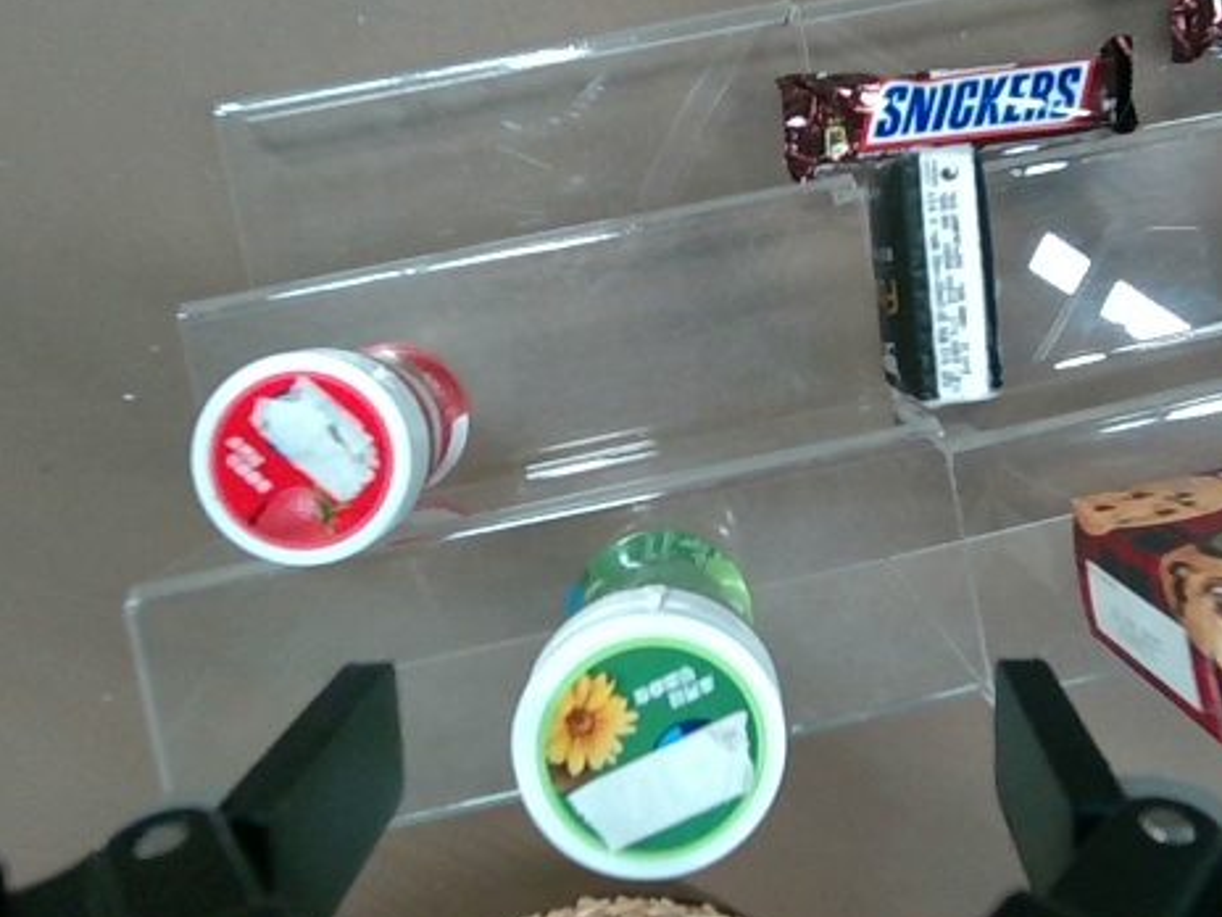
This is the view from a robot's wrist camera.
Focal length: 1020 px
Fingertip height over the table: 28.0 cm.
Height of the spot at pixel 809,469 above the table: 14.4 cm.
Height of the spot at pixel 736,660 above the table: 23.3 cm.
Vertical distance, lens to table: 43.4 cm.
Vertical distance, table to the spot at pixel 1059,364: 2.4 cm.
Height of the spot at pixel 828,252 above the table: 0.0 cm.
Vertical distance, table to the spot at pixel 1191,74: 1.8 cm.
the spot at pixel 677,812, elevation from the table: 23.5 cm.
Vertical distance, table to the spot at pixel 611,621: 23.3 cm.
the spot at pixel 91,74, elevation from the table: 0.0 cm.
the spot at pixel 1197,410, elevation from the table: 14.7 cm.
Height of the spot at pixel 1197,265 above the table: 3.5 cm.
